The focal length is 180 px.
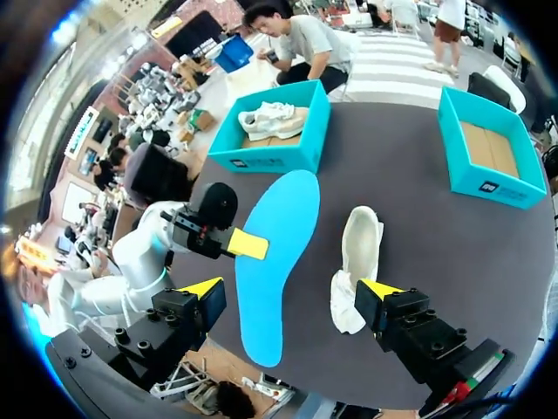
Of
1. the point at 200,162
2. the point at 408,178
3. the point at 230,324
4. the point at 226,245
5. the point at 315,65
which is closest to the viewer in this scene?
the point at 226,245

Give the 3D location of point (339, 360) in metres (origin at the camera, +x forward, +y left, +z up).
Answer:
(0.354, -0.125, -0.376)

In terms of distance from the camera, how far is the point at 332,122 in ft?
1.889

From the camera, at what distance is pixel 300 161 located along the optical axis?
49.0 centimetres

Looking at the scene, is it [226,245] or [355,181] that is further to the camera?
[355,181]

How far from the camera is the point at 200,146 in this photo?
2.376 m

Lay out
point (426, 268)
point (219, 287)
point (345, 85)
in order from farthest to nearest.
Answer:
point (345, 85)
point (426, 268)
point (219, 287)

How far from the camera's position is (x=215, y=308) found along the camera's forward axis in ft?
0.286

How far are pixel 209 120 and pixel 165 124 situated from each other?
220.9 centimetres

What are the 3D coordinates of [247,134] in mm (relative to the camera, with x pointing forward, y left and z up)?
(723, 190, 344)

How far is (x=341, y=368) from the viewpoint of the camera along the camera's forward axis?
0.341 meters

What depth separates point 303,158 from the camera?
46.6 cm

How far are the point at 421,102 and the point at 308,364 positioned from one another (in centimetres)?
213.0

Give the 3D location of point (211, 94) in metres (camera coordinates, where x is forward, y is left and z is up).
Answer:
(3.035, 1.703, 2.562)

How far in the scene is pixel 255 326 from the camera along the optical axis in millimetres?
175

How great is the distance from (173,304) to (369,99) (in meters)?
2.030

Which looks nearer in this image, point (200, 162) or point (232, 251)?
point (232, 251)

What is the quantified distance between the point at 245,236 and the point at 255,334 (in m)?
0.115

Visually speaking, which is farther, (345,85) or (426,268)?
(345,85)

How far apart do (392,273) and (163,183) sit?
175.2cm

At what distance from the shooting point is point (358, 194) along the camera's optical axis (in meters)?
0.472

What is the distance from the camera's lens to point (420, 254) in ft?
1.181

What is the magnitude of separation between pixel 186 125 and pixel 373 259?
3.684 m
